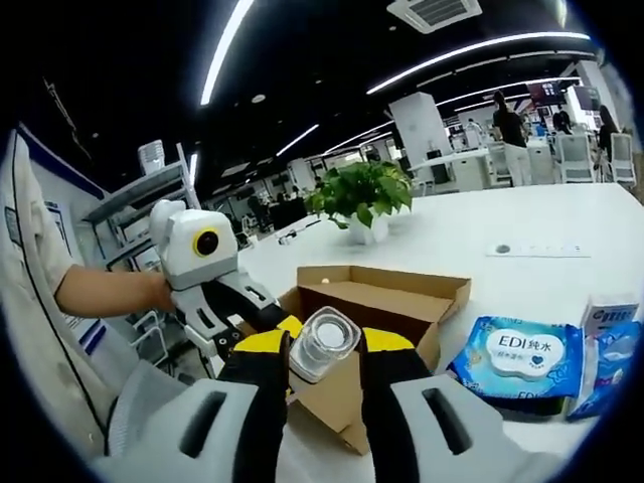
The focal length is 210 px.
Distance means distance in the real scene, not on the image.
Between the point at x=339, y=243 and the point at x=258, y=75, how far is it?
2.822 m
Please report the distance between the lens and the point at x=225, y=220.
0.180 m
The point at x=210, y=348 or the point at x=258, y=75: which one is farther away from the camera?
The point at x=258, y=75
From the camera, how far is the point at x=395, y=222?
0.849 m
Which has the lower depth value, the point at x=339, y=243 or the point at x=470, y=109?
The point at x=339, y=243
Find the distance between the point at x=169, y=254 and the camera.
0.148 m
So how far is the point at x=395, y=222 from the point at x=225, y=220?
0.777 m
